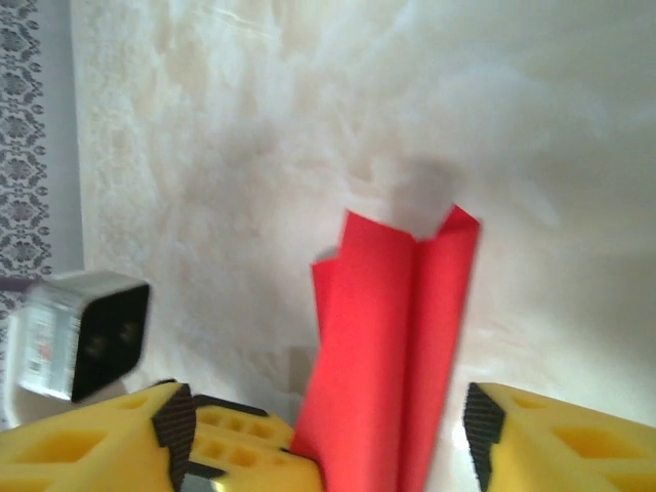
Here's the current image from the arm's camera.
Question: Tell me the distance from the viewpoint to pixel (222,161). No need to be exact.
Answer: Depth: 25 centimetres.

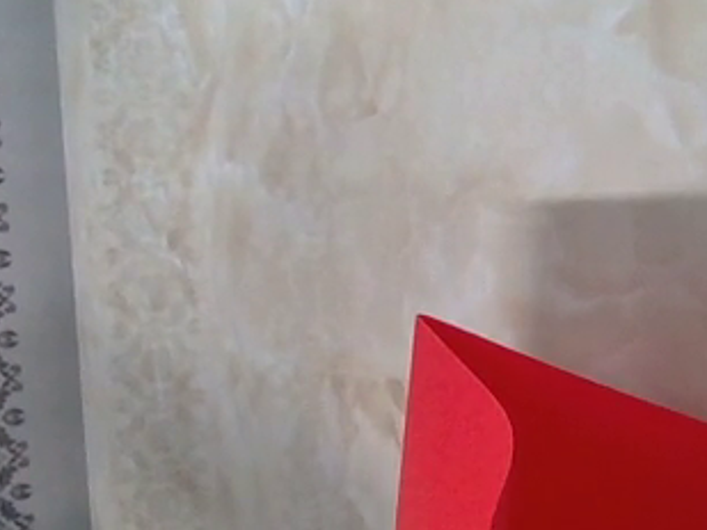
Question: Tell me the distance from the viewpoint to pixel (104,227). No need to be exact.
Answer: Depth: 55 centimetres.

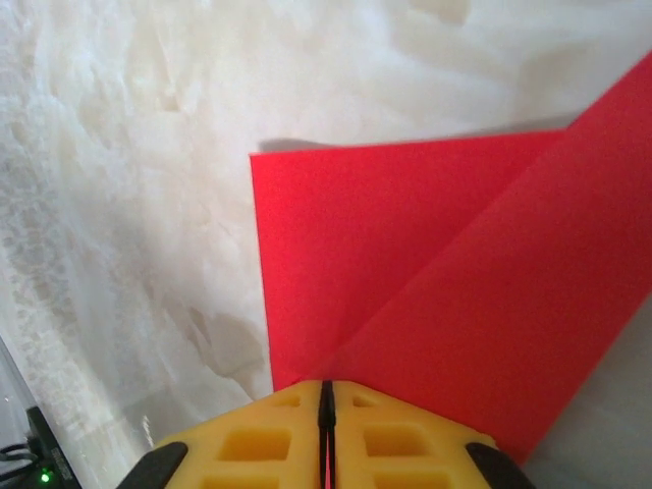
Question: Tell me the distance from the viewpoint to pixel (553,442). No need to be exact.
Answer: Depth: 6 centimetres.

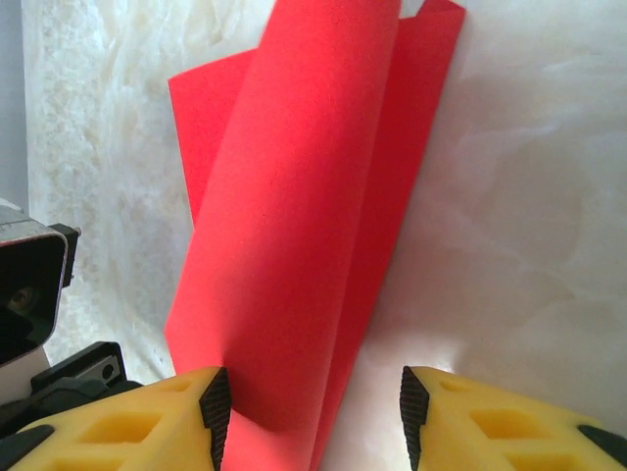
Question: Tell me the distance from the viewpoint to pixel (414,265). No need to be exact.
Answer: Depth: 10 centimetres.

